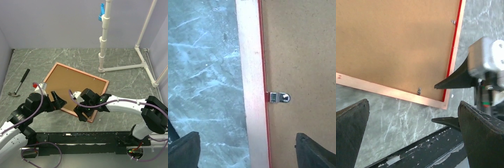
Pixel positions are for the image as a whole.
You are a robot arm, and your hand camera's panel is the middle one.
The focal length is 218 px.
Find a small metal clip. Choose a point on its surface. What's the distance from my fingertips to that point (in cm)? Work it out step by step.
Where the fingertips would meet: at (246, 137), depth ~ 14.9 cm
Small metal clip: at (280, 97), depth ~ 17.1 cm
Ahead = object depth - fingertip depth = 17.1 - 14.9 = 2.2 cm
Right of the fingertips ~ 2.5 cm
Down from the fingertips ~ -2.9 cm
Straight-line distance = sqrt(ahead**2 + right**2 + down**2) = sqrt(2.2**2 + 2.5**2 + (-2.9)**2) = 4.4 cm
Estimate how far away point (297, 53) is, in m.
0.160
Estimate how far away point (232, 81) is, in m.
0.184
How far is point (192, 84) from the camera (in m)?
0.194
